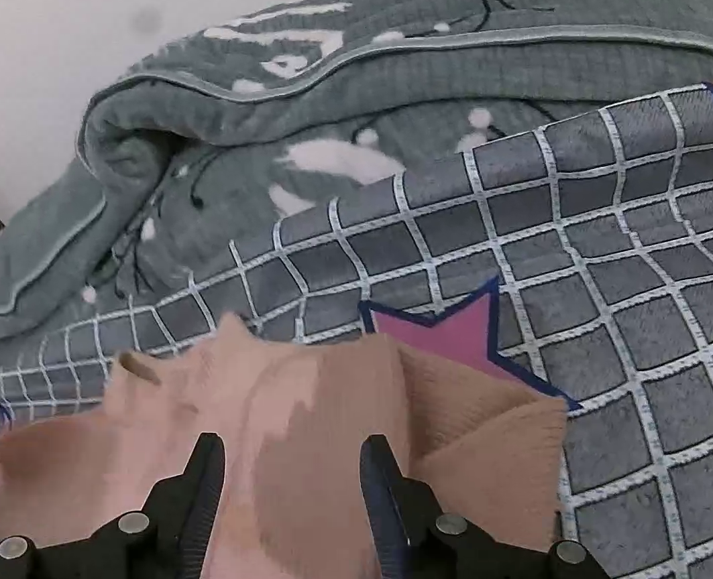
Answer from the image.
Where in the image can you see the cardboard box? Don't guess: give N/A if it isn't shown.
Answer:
N/A
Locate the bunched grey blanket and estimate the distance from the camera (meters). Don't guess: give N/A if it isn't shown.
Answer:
(218, 153), 0.296 m
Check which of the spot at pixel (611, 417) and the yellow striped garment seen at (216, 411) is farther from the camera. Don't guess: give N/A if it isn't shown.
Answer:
N/A
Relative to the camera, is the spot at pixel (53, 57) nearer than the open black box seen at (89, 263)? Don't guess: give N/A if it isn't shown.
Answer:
N/A
